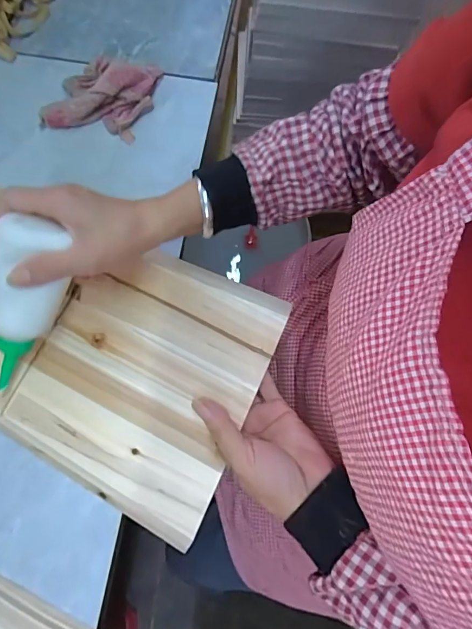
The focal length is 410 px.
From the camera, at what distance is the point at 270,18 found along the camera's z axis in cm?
44.5

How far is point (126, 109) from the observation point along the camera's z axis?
43.3cm

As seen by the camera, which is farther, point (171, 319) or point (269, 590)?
point (269, 590)

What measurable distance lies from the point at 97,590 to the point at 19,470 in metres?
0.122

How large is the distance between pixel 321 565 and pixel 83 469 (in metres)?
0.208

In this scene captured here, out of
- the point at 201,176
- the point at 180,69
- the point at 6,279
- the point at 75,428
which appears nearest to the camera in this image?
the point at 6,279

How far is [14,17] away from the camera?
1.488ft

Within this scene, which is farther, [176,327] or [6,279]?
[176,327]

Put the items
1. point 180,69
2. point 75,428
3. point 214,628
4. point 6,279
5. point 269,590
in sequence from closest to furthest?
point 6,279, point 75,428, point 180,69, point 269,590, point 214,628

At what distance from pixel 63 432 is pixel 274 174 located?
0.968 ft

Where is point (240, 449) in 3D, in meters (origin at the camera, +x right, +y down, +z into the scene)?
(0.002, 0.108, 0.367)

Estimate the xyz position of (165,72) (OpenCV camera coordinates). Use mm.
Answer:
(-88, -300, 453)

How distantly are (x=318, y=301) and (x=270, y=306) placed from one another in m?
0.089

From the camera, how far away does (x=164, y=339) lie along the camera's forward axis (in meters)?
0.396

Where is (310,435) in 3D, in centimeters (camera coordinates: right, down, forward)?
(6.5, 10.1, 38.3)

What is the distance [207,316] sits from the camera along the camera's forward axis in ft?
1.313

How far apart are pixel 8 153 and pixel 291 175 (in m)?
0.325

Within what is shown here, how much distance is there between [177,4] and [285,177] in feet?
1.138

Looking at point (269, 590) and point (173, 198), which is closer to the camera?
point (173, 198)

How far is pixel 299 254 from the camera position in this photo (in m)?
0.536

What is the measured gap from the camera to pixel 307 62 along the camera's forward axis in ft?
1.676

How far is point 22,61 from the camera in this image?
454mm

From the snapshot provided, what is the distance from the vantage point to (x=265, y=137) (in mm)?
343
